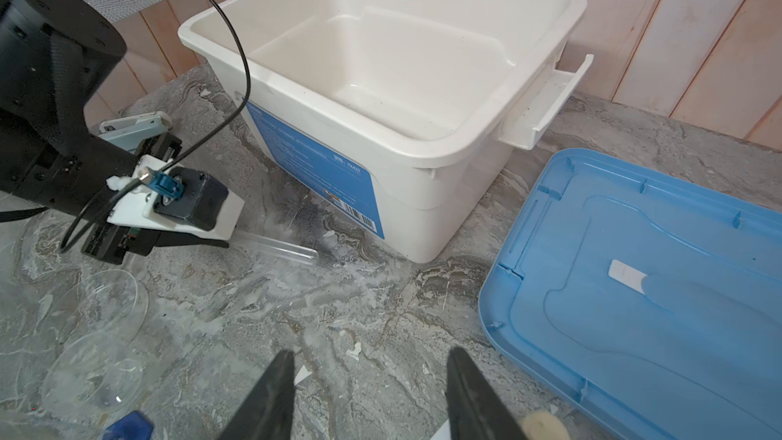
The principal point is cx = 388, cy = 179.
Tell me where the blue lid is, measured from the fingertips: x, y, z in meters, camera axes x right, y down, z forward. (0.264, 0.043, 0.178)
